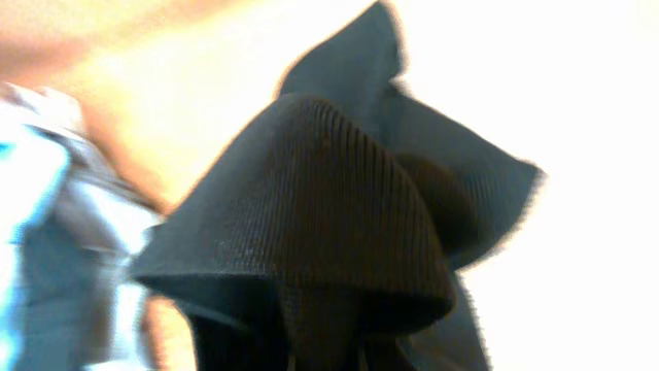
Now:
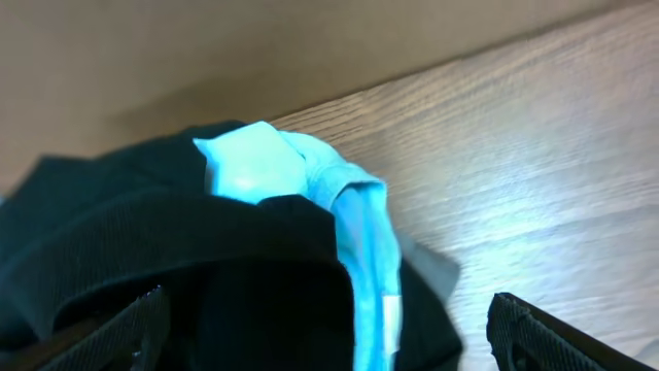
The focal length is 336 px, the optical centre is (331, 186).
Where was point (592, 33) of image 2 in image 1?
out of view
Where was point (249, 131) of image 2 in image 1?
out of view
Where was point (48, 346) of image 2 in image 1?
on the gripper
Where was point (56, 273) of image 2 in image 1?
on the gripper
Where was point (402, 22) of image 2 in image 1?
out of view
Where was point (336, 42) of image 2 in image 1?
out of view
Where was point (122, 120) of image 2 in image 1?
out of view
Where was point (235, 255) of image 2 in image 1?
moved
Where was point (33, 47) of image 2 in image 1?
out of view
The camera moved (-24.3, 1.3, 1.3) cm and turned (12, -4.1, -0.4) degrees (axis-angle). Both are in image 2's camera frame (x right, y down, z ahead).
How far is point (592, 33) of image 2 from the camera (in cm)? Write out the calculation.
In image 1: out of view, so can't triangulate
Depth by eye ≈ 28.6 cm
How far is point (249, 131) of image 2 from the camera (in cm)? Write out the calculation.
In image 1: out of view, so can't triangulate
Depth by eye ≈ 20.6 cm
